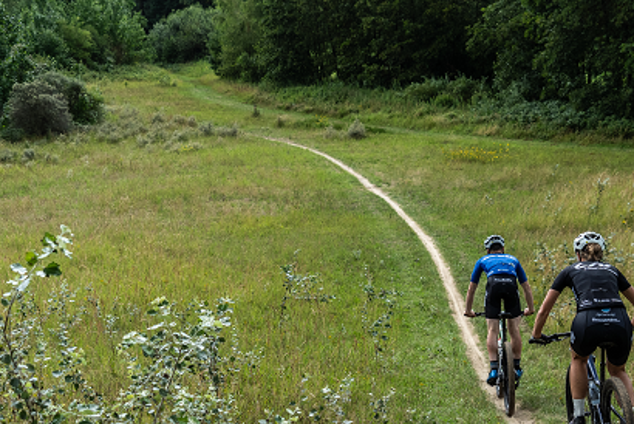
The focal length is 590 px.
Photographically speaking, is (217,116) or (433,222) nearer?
(433,222)

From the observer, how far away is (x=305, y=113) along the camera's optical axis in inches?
1734

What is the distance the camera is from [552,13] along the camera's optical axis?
31398 mm

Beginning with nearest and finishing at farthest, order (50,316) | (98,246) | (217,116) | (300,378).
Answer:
(300,378) < (50,316) < (98,246) < (217,116)

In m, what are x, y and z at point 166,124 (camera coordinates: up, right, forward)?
(5.46, -9.40, 38.17)

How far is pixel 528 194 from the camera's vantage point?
1899 centimetres

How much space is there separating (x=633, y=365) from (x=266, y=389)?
15.9 feet

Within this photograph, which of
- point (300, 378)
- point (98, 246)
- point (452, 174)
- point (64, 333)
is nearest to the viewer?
point (64, 333)

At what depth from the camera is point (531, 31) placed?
1369 inches

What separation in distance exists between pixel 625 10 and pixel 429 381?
2688cm

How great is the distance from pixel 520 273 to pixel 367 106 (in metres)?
35.5

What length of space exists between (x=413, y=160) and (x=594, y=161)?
750 cm

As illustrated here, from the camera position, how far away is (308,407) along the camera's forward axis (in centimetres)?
684

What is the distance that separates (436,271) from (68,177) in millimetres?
17300

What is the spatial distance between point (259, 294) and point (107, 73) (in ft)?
207

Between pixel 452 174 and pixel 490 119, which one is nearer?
pixel 452 174

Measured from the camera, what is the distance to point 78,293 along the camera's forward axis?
11066mm

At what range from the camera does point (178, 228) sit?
16.7m

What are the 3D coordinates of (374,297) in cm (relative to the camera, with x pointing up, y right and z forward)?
(-166, 113, 1129)

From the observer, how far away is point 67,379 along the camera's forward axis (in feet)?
12.5

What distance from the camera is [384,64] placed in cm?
4746

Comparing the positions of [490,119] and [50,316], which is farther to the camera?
[490,119]

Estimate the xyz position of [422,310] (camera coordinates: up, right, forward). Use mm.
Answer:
(-1853, 2001, 10941)
